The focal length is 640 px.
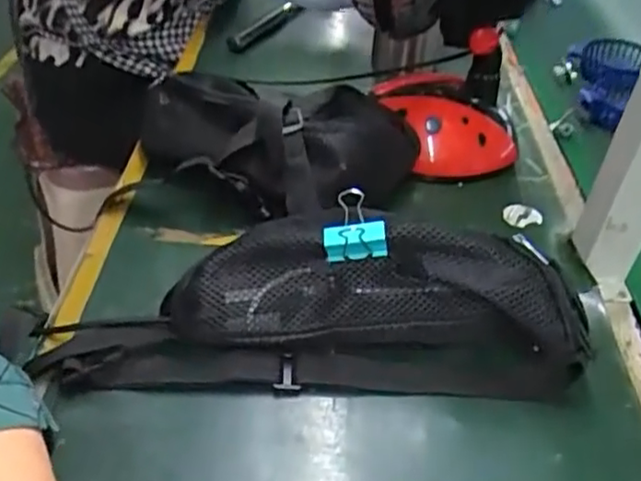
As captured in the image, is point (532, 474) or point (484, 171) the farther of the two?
point (484, 171)

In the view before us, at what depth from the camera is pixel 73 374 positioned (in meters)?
0.415

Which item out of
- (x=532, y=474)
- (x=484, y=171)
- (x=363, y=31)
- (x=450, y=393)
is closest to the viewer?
(x=532, y=474)

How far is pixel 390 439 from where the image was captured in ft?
1.332

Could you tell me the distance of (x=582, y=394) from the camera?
1.407 feet

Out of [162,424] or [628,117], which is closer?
[162,424]

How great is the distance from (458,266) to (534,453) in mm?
126

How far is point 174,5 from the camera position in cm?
92.1

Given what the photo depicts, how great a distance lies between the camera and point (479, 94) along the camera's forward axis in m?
0.648

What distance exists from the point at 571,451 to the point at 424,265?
0.487 feet

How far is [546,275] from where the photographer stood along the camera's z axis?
1.375ft

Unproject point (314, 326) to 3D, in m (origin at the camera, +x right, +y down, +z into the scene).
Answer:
(-0.004, 0.059, 0.439)

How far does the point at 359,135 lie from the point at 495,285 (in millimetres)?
191

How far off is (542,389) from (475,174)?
0.873 feet

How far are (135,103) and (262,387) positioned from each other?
684mm

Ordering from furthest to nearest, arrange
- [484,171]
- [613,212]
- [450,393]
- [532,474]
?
[484,171]
[613,212]
[450,393]
[532,474]

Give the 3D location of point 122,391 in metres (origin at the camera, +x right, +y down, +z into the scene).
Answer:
(-0.129, 0.098, 0.418)

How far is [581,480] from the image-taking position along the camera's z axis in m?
0.391

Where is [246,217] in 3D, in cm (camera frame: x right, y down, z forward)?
(-6.3, -1.9, 54.3)

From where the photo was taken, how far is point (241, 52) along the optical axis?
0.835 metres

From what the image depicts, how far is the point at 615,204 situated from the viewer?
47.7 centimetres

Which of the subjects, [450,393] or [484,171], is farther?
[484,171]

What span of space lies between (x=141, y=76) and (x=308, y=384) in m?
0.649
